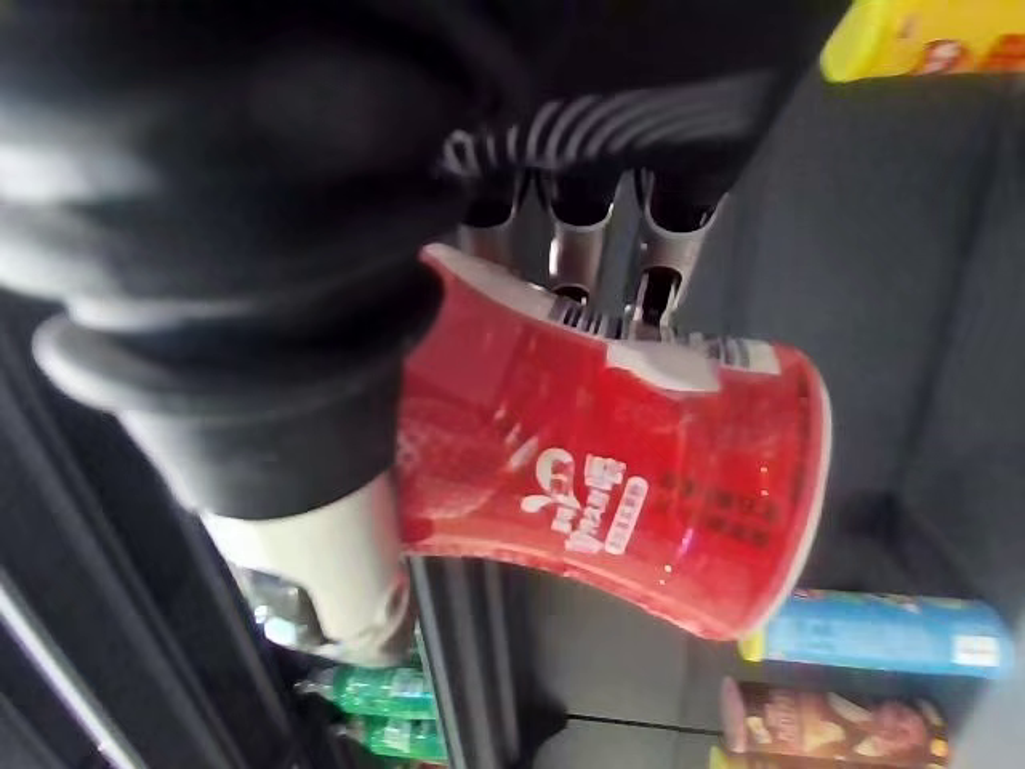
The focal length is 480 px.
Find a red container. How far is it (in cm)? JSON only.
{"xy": [646, 471], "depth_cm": 9.2}
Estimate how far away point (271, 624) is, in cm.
7.7
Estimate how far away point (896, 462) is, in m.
0.49
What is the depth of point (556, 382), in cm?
9.3
